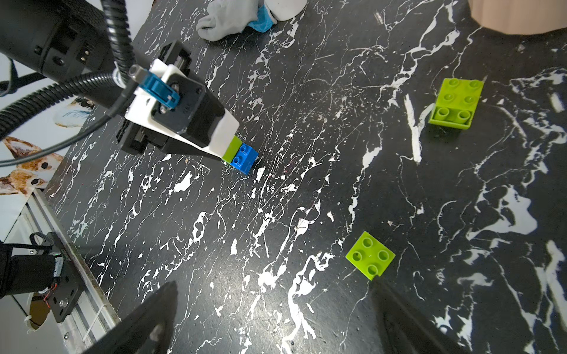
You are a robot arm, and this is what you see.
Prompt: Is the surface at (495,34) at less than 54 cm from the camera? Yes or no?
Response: Yes

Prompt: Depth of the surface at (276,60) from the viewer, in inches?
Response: Approx. 13.3 in

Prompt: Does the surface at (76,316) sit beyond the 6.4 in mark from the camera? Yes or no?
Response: Yes

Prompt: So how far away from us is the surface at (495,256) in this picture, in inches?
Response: Approx. 6.7 in

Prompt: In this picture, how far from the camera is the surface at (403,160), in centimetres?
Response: Approx. 21.8 cm

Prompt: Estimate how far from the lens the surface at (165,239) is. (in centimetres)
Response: Approx. 32.2 cm

